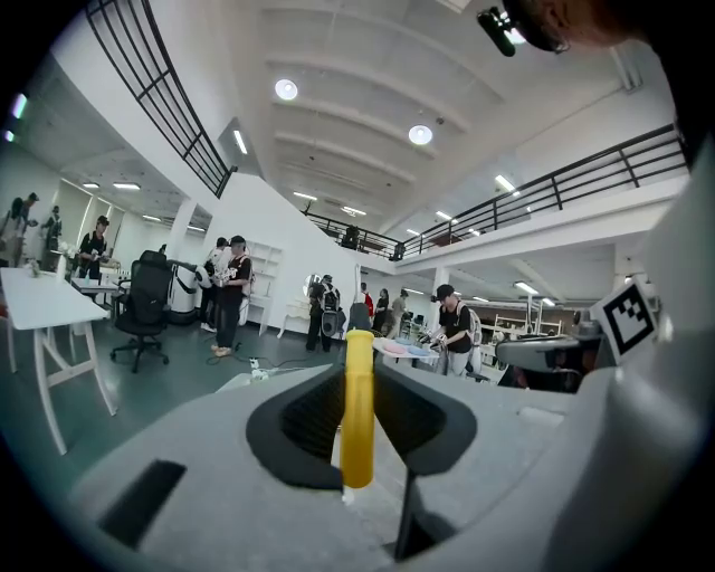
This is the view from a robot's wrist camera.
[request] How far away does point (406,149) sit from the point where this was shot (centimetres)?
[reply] 481 cm
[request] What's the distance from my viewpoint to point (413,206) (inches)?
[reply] 241 in
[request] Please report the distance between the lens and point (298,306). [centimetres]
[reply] 365 cm
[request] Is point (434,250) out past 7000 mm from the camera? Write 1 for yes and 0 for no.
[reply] 0
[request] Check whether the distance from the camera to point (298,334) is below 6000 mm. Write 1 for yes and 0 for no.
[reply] 1
